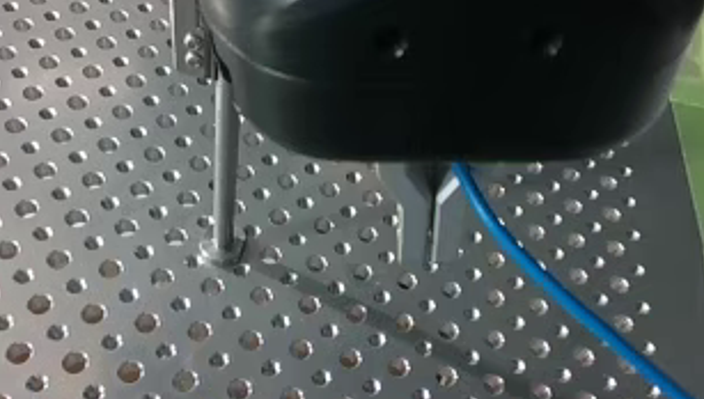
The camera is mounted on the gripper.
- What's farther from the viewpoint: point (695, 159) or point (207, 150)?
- Point (695, 159).
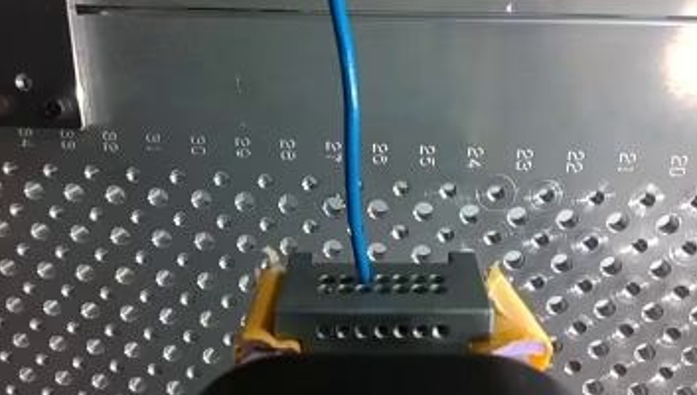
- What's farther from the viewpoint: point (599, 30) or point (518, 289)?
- Point (518, 289).
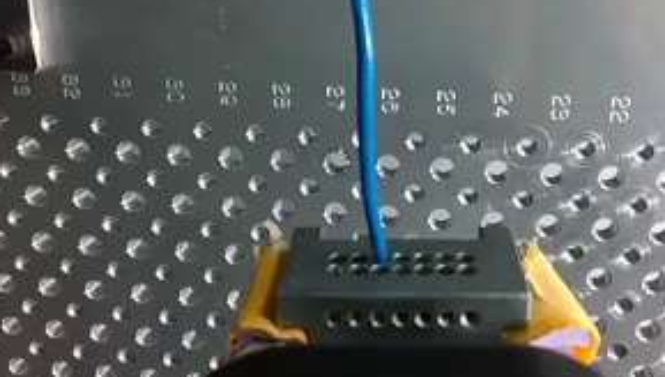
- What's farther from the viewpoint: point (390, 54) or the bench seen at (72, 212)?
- The bench seen at (72, 212).
